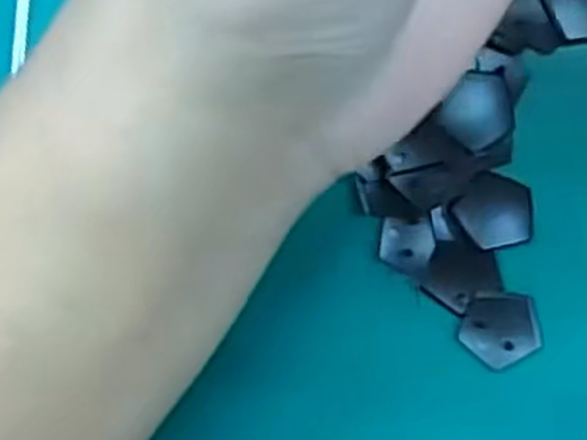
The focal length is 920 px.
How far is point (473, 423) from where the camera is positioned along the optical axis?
225 mm

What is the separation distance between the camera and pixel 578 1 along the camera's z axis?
217mm

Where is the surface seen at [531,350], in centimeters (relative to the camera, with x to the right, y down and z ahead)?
(5.8, 3.2, 22.2)

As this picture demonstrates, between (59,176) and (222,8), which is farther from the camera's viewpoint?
(59,176)

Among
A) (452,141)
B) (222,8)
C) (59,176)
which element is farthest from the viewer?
(452,141)

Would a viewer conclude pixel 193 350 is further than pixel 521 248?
No

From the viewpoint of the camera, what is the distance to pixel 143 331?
0.165m

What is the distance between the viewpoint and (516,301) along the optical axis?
22.2 cm

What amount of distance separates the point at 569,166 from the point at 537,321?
0.126 ft

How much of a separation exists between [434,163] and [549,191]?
29 millimetres

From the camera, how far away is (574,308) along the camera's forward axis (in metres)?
0.221

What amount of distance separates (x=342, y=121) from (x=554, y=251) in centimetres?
9.0

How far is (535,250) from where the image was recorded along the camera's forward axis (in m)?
0.221

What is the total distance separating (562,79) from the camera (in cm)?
22.0

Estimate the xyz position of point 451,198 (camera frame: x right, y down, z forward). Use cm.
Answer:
(3.8, -0.5, 22.2)

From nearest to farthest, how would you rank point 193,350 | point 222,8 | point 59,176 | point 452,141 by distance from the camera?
point 222,8, point 59,176, point 193,350, point 452,141

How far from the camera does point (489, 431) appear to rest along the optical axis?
22.4 centimetres

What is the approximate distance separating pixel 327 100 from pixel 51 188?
0.046 metres

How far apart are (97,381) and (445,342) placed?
91 millimetres

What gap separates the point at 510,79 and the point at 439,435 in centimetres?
8.9

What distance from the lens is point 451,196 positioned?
222mm

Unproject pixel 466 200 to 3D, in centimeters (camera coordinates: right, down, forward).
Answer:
(4.2, -0.5, 22.2)

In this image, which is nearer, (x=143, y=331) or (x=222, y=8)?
(x=222, y=8)
